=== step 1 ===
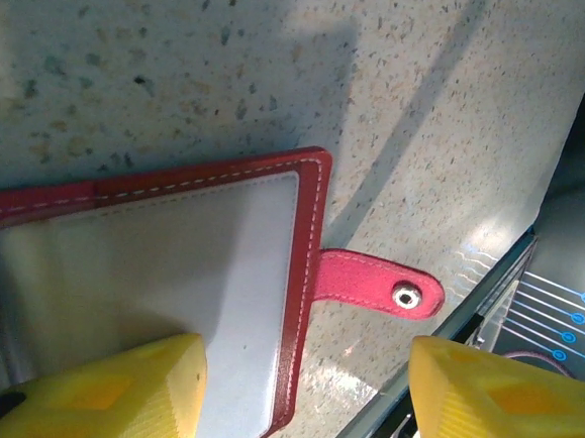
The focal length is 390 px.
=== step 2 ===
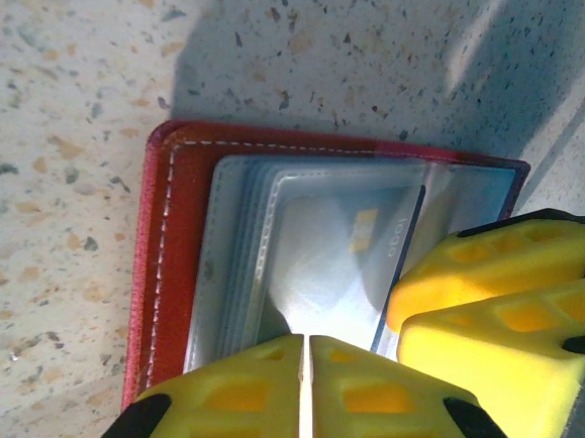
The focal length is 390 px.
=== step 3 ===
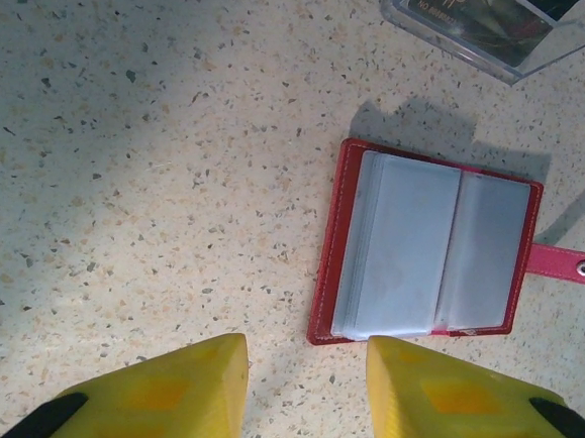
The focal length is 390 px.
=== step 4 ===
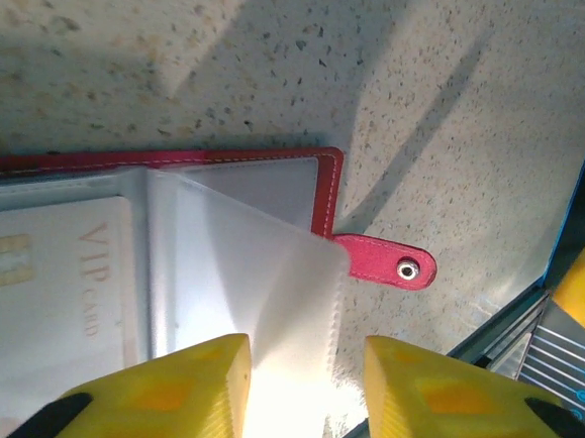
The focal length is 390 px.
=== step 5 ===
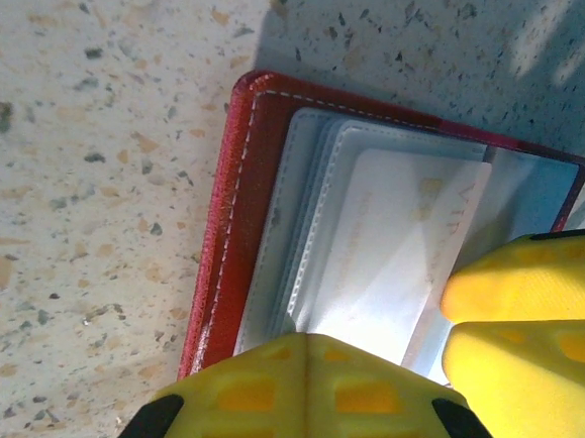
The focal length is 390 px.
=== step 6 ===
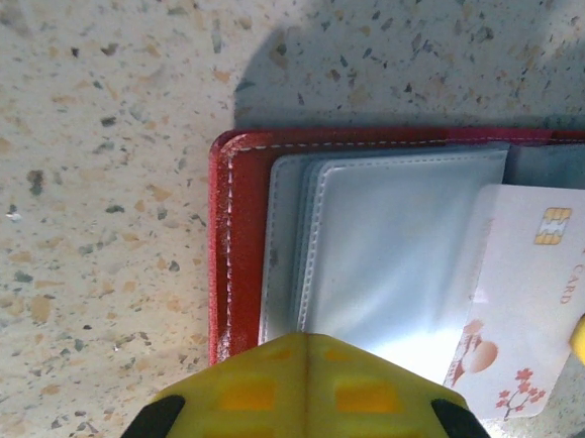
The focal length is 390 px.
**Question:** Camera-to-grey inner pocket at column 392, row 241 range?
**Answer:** 9.1 cm

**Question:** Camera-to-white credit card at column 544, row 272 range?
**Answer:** 11.4 cm

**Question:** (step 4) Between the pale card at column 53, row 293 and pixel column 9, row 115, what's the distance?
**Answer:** 4.0 cm

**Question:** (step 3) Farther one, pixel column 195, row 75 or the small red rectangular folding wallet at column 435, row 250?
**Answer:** the small red rectangular folding wallet at column 435, row 250

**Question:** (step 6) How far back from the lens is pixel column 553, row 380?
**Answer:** 13.5 cm

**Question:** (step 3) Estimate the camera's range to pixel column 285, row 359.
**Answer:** 19.9 cm

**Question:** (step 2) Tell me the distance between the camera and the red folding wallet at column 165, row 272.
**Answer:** 6.7 cm

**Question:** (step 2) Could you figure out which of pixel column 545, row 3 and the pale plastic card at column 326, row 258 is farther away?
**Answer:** pixel column 545, row 3

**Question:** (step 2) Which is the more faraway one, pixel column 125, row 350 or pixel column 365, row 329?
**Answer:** pixel column 365, row 329

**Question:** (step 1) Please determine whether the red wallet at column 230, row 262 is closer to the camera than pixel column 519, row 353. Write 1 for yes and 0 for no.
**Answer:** 1

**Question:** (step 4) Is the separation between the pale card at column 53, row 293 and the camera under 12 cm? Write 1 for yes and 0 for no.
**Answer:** 1

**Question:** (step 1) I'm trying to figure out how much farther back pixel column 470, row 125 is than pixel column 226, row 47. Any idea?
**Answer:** 11.9 cm

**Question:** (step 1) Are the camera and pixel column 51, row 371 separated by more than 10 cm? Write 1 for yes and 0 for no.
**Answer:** 0

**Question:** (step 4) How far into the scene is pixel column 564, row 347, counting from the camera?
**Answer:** 56.8 cm

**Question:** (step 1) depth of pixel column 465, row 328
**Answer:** 39.1 cm

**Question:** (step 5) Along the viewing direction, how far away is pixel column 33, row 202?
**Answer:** 6.1 cm

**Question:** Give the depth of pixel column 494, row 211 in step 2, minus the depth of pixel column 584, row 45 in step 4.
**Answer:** -16.7 cm

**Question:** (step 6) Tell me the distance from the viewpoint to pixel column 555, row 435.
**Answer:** 25.2 cm

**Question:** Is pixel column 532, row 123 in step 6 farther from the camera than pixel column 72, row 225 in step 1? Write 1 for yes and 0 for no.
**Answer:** 1

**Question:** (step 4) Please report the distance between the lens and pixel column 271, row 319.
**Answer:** 9.0 cm

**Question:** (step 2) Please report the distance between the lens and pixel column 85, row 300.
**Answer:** 6.9 cm

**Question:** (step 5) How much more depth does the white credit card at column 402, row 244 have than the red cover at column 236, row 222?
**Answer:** 2.5 cm

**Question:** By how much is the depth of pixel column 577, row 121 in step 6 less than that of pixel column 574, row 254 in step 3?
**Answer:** 13.6 cm

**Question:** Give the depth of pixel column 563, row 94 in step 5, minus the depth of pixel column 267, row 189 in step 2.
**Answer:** 6.5 cm

